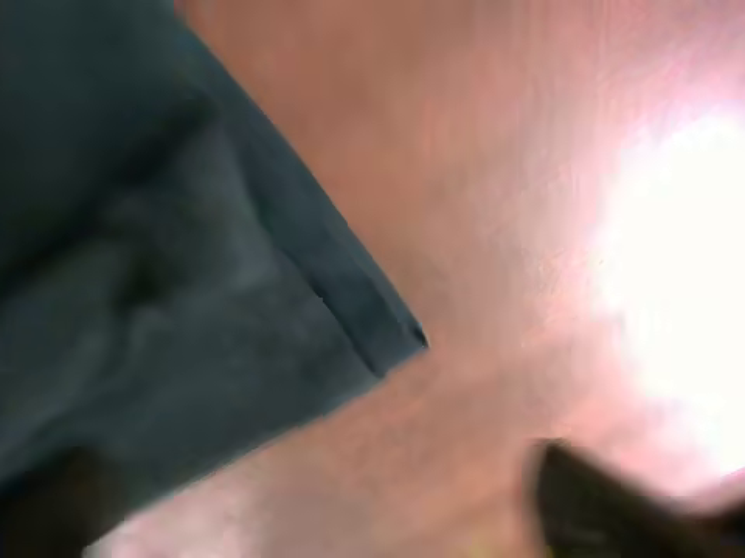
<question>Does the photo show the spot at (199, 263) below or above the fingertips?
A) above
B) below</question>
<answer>A</answer>
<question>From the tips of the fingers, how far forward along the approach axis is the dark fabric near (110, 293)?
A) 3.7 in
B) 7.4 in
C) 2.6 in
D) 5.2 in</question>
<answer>D</answer>
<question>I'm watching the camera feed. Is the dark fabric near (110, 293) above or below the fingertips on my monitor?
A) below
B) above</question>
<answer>B</answer>
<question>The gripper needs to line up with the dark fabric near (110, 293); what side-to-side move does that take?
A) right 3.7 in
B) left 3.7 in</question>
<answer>B</answer>
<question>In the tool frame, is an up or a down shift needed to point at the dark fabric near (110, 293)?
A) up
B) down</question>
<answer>B</answer>
